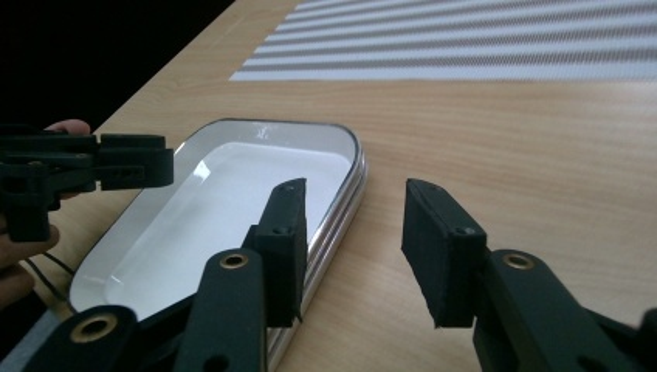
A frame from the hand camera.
**Question:** Determine whether the spot at pixel (x=615, y=19) is positioned at a distance of less than 13 cm from the camera. Yes or no?
**Answer:** no

**Question:** Which of these is closer to the viewer: the spot at pixel (x=504, y=127) or the spot at pixel (x=251, y=175)?
**Answer:** the spot at pixel (x=504, y=127)

**Question:** What depth would a depth sensor at the camera report for the spot at pixel (x=467, y=115)? Report lengths in cm.
**Answer:** approximately 20.3 cm

**Question:** the depth at the spot at pixel (x=543, y=24)? Report lengths in cm.
**Answer:** approximately 22.6 cm

